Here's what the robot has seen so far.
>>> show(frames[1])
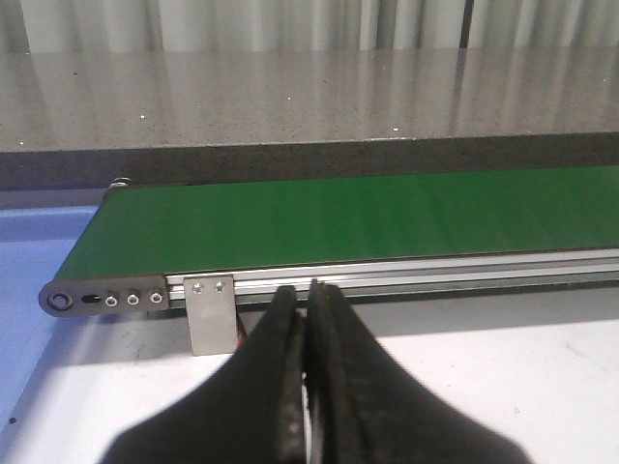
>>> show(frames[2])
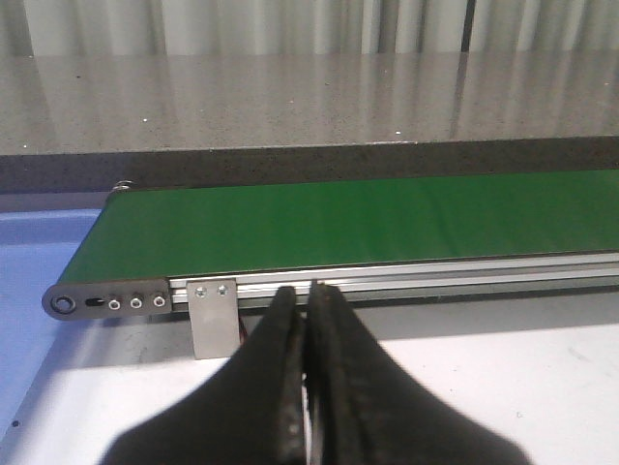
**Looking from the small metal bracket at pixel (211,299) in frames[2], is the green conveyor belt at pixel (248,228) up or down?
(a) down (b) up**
b

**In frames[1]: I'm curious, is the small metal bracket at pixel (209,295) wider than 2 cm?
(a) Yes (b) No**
a

